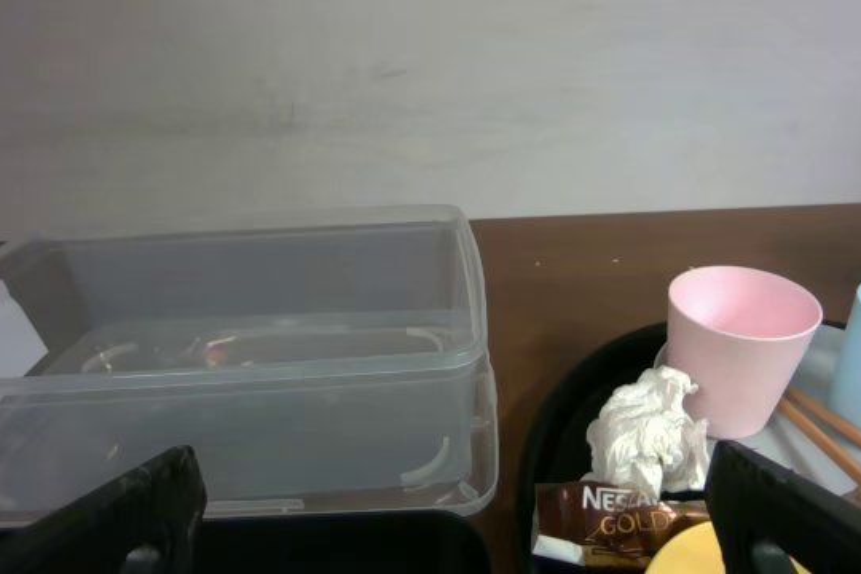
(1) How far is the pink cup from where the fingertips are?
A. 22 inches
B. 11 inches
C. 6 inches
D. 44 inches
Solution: B. 11 inches
